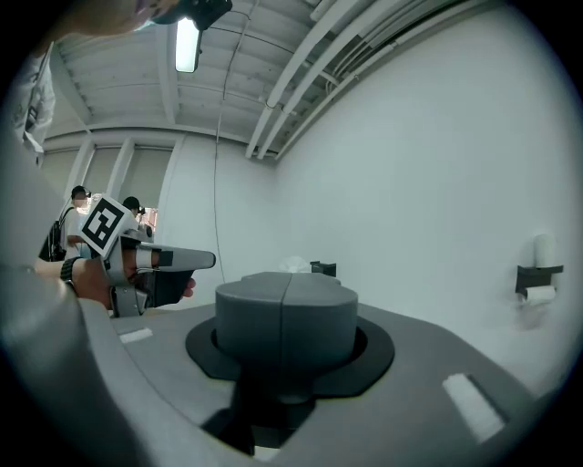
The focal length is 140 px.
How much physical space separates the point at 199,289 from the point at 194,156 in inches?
68.48

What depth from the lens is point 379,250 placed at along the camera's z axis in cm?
64.9

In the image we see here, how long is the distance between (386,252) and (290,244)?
1.012 meters

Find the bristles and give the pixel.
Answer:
(294, 265)

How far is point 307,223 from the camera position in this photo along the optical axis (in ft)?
4.094

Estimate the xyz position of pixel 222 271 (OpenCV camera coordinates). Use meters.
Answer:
(-0.873, 0.542, 1.569)

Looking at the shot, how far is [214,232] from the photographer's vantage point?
1571 millimetres

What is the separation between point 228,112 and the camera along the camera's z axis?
4.471 ft

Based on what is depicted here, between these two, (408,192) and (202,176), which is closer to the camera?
(408,192)

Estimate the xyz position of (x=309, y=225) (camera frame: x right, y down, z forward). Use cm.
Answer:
(15.1, -2.1, 121.5)

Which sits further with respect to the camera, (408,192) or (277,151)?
(277,151)

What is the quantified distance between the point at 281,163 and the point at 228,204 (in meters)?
0.945

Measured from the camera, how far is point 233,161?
1.769 meters

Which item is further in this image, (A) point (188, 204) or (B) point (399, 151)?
(A) point (188, 204)

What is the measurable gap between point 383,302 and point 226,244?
168.0 centimetres

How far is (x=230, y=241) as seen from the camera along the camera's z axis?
65.00 inches

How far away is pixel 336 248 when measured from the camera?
3.018 feet

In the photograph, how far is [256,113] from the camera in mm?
1434
